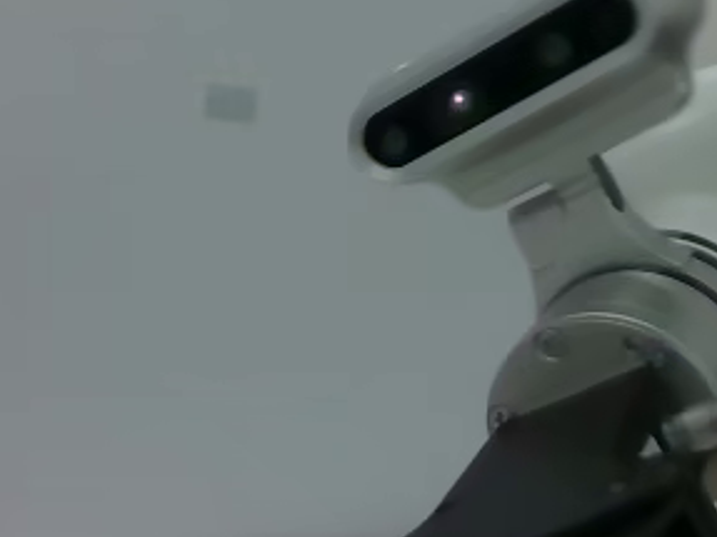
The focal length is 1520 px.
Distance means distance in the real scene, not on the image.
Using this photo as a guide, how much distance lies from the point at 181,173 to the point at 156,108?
0.131 ft

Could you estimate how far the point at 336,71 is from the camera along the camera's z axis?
2.750 feet

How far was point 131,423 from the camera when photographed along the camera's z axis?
2.901 ft

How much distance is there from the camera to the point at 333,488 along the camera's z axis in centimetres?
87.1

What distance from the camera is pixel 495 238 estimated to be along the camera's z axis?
2.750 ft

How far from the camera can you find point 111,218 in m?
0.868

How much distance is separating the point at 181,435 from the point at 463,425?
161 millimetres

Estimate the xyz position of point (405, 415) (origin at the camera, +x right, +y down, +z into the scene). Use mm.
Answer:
(26, 81, 859)

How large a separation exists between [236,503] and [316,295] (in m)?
0.130

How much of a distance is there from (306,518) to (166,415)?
9.8 centimetres

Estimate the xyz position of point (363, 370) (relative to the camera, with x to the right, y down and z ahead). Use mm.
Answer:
(2, 57, 859)

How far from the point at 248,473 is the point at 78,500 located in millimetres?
105

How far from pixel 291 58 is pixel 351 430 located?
21.1 cm

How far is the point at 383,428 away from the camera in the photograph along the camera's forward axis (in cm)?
86.2

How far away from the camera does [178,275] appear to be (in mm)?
868

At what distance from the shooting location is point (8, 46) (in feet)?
2.825

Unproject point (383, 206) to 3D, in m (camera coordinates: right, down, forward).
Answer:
(0.014, -0.034, 0.845)

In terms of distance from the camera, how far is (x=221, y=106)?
2.789 feet
